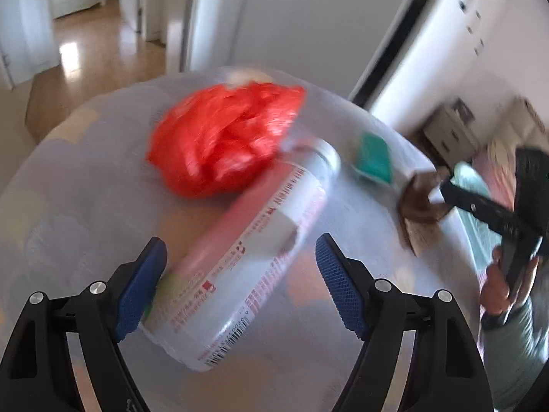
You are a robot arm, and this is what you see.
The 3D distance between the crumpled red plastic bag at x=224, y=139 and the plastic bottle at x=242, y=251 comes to 7.2cm.
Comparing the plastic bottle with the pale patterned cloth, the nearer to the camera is the plastic bottle.
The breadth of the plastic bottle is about 4.5cm.
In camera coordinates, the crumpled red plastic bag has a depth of 14.8cm.
